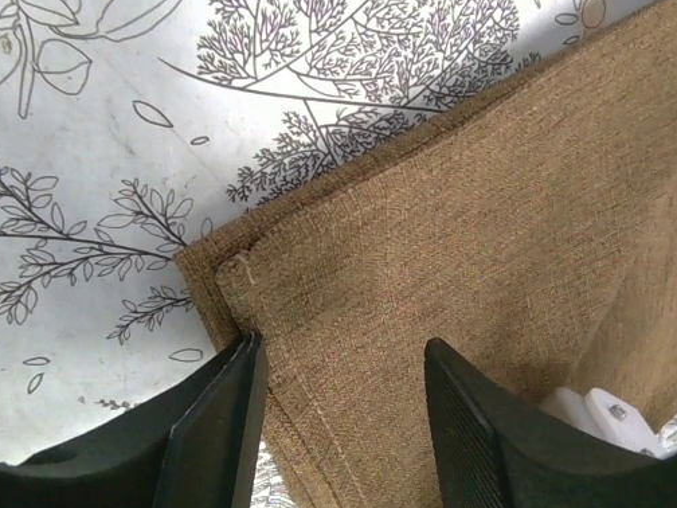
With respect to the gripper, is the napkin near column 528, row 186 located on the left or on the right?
Easy: right.
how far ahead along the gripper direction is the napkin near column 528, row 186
Something like 6 centimeters.
